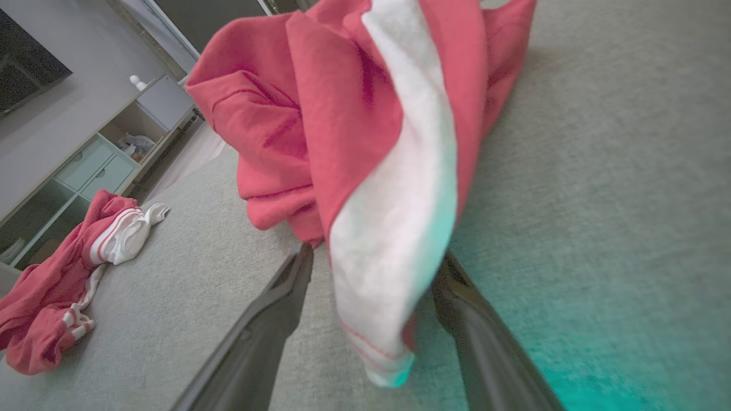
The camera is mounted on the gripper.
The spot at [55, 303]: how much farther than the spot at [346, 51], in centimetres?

The spot at [55, 303] sits 12.2 cm further back.

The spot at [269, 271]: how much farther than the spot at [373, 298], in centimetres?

The spot at [269, 271] sits 6.8 cm further back.

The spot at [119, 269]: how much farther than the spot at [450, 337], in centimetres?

The spot at [119, 269] sits 17.2 cm further back.

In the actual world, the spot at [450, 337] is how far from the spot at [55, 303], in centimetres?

roughly 34.0 cm

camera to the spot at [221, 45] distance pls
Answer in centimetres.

The spot at [221, 45] sits about 13.1 cm away.

